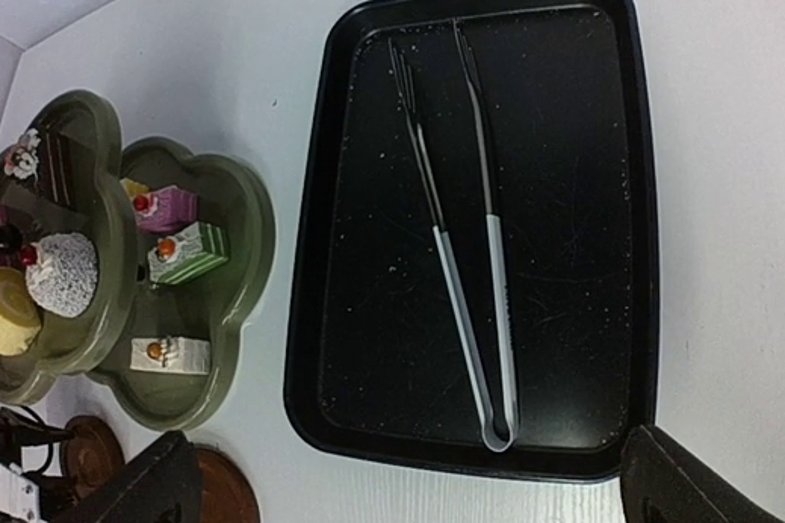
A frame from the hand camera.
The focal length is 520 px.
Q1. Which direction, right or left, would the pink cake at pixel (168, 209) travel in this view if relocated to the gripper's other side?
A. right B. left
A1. A

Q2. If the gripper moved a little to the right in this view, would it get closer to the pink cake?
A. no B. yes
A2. A

